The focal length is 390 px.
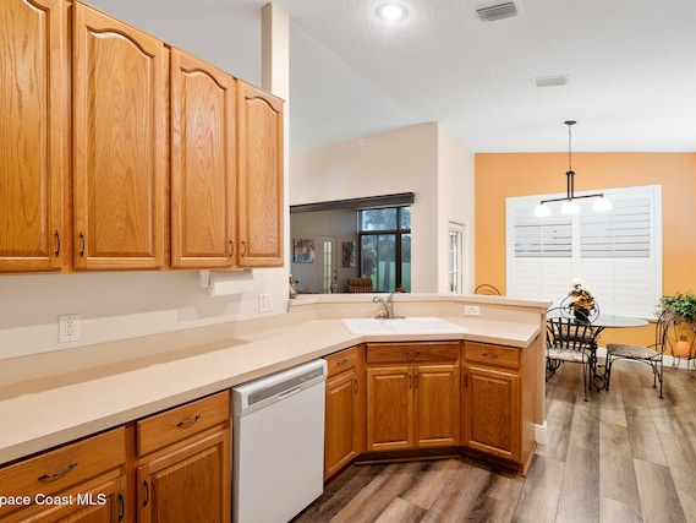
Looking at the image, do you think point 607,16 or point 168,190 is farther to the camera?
point 607,16

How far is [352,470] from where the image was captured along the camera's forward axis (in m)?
2.49

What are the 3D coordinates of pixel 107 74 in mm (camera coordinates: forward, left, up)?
(1507, 953, 738)

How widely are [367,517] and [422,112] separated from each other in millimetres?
3701

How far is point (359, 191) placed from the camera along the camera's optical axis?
526cm

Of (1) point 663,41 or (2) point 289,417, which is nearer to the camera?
(2) point 289,417

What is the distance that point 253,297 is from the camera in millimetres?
2470

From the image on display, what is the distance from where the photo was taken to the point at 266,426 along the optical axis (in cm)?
177

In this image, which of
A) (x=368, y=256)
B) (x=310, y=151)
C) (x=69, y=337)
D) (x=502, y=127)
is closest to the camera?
(x=69, y=337)

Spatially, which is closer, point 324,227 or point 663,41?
point 663,41

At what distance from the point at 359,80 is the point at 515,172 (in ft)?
10.4

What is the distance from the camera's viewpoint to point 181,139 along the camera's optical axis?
1768mm

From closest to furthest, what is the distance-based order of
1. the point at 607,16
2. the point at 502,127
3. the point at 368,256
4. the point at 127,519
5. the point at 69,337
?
the point at 127,519
the point at 69,337
the point at 607,16
the point at 502,127
the point at 368,256

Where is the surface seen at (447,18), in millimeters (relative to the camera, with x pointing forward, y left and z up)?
(2548, -632, 1555)

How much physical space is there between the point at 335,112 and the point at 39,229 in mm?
3462

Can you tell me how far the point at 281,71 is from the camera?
8.44 ft

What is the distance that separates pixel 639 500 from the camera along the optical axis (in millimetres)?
2268

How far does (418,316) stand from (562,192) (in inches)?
141

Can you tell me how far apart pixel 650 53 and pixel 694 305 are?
3.15 meters

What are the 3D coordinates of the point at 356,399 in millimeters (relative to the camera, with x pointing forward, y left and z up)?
(2436, -49, -858)

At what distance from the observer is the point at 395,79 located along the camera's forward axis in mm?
3439

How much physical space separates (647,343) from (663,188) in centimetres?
194

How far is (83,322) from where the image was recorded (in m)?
1.69
